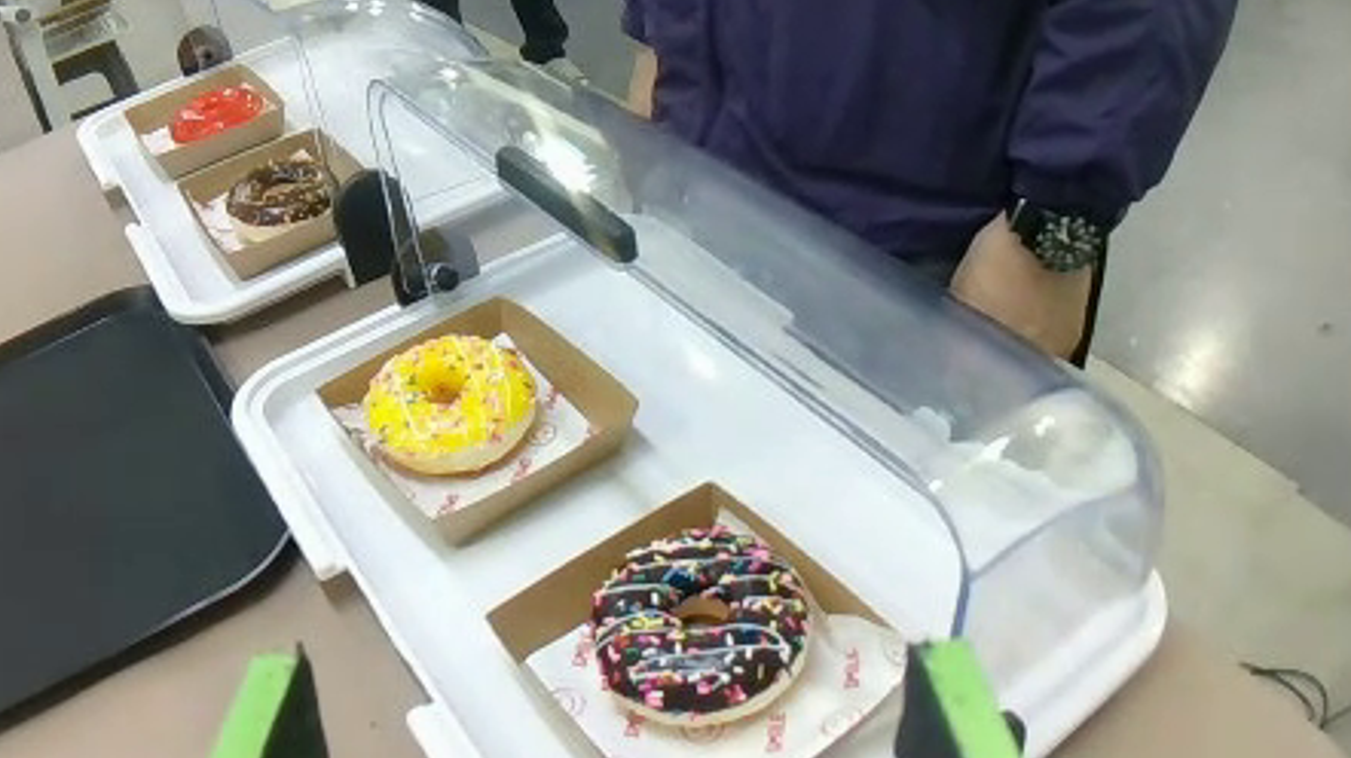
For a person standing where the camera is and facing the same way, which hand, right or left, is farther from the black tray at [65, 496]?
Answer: right
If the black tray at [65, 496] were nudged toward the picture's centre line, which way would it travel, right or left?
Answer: right
